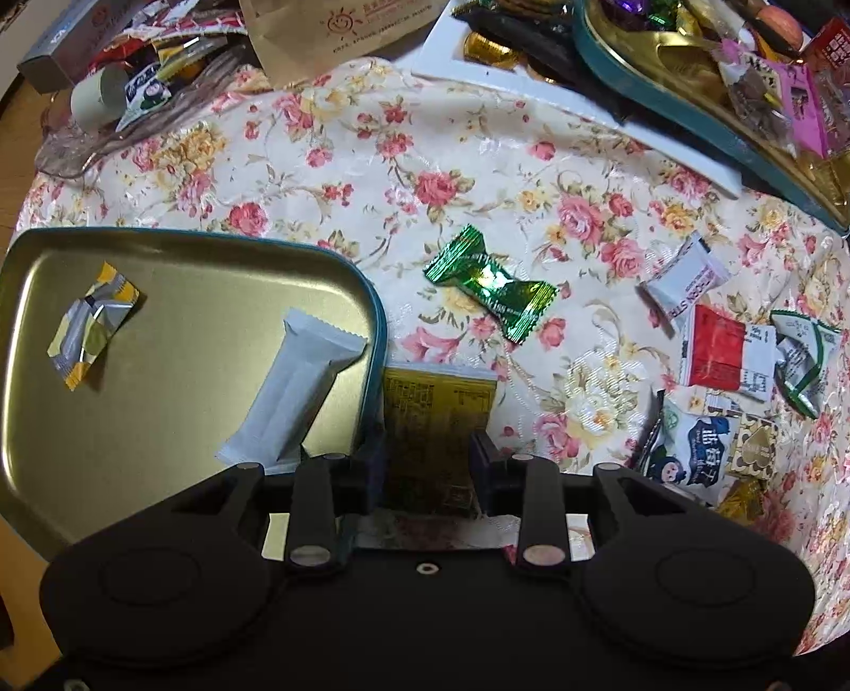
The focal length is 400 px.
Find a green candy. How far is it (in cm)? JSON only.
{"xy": [465, 264], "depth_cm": 18.5}
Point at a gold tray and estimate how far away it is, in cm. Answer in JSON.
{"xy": [217, 318], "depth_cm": 18.9}
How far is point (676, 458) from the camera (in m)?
0.16
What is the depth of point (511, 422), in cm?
18.6
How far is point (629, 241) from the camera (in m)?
0.20
